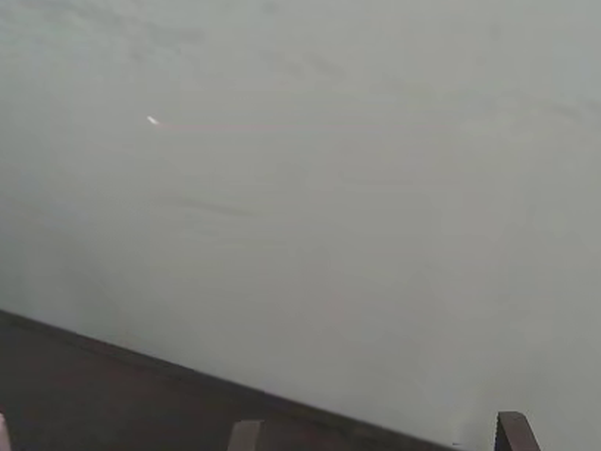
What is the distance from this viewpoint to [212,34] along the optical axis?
571 mm

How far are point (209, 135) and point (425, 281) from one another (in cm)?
27.5

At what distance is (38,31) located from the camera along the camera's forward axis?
0.642 meters

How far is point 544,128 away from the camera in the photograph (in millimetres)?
489

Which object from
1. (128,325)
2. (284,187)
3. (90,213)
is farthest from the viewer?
(128,325)

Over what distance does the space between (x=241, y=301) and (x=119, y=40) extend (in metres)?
0.320

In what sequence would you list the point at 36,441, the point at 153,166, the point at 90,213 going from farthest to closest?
the point at 90,213
the point at 153,166
the point at 36,441

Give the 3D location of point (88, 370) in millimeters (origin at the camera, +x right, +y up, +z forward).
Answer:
(-133, -92, 378)

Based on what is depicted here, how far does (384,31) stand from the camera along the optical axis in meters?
0.507

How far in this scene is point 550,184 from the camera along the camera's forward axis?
50.8 cm

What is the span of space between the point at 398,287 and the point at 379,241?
0.058 meters

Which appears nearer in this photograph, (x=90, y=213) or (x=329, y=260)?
(x=329, y=260)

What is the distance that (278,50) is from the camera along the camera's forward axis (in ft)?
1.815

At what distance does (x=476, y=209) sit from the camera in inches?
21.51

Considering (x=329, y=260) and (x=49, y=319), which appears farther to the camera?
(x=49, y=319)

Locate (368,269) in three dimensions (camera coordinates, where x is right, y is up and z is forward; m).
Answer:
(0.074, -0.048, 0.627)

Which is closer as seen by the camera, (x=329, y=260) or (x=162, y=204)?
(x=329, y=260)

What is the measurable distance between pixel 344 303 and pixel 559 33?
357mm

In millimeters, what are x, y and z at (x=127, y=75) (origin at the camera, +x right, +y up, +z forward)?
(-180, 157, 627)

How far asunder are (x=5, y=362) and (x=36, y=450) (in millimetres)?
80

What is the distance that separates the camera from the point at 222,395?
0.366 m

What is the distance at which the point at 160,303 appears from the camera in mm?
761

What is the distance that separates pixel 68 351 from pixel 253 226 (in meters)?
0.293
